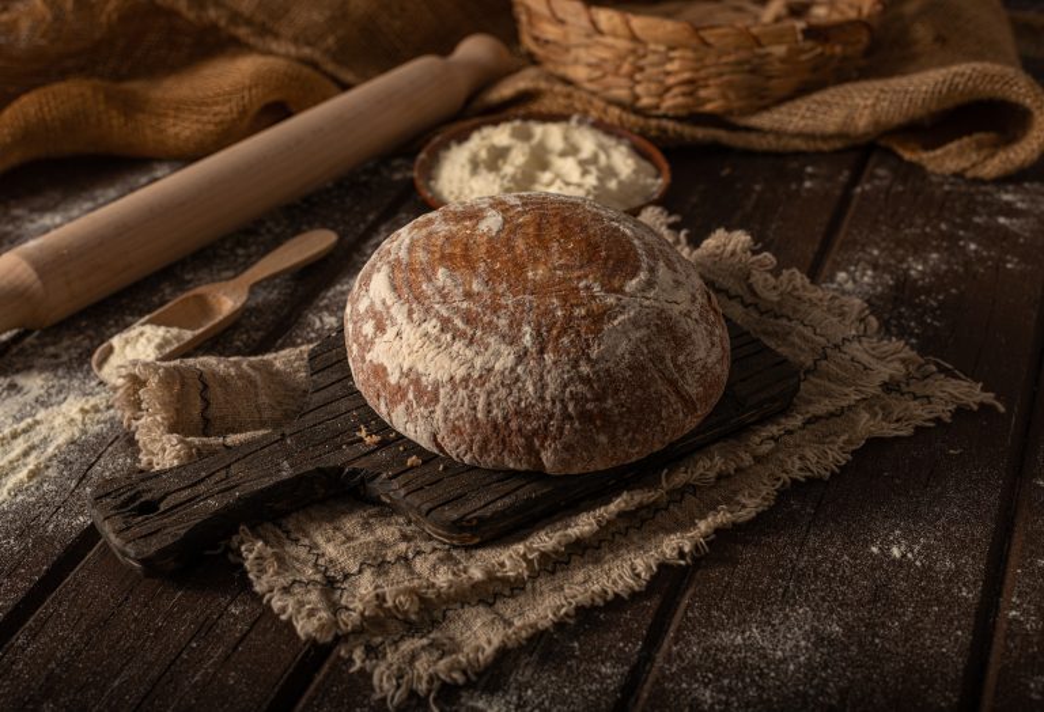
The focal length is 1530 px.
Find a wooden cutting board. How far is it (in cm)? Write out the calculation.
Position in the image: (385, 469)
Edges: (97, 512), (787, 404)
Span in the image = √((787 − 97)² + (512 − 404)²) = 698 px
True span ≈ 34.9 cm
Depth = focal length × true span ÷ span in the image = 1530 × 34.9 ÷ 698 = 76.5 cm
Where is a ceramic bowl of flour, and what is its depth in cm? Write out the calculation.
Position in the image: (541, 161)
Edges: (416, 161), (669, 166)
Span in the image = √((669 − 416)² + (166 − 161)²) = 253 px
True span ≈ 17.4 cm
Depth = focal length × true span ÷ span in the image = 1530 × 17.4 ÷ 253 = 105.2 cm
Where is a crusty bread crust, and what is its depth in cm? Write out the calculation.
Position in the image: (536, 334)
Edges: (345, 315), (726, 353)
Span in the image = √((726 − 345)² + (353 − 315)²) = 383 px
True span ≈ 19.0 cm
Depth = focal length × true span ÷ span in the image = 1530 × 19.0 ÷ 383 = 75.9 cm
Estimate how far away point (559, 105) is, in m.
1.141
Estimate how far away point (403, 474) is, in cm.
76.8
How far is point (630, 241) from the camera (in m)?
0.796
